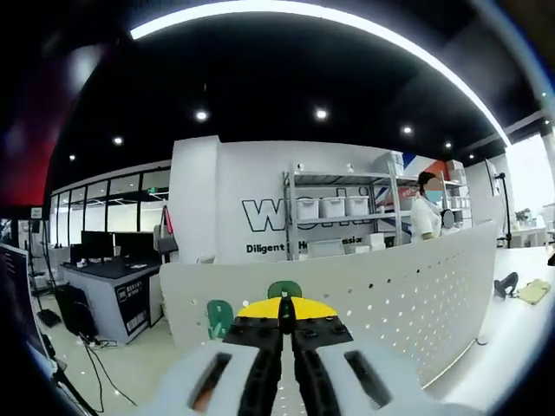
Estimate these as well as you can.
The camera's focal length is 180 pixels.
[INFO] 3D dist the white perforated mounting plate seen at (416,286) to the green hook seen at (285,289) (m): 0.18
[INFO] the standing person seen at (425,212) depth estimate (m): 1.16
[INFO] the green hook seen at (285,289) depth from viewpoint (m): 0.13
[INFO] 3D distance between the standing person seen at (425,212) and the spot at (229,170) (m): 2.53
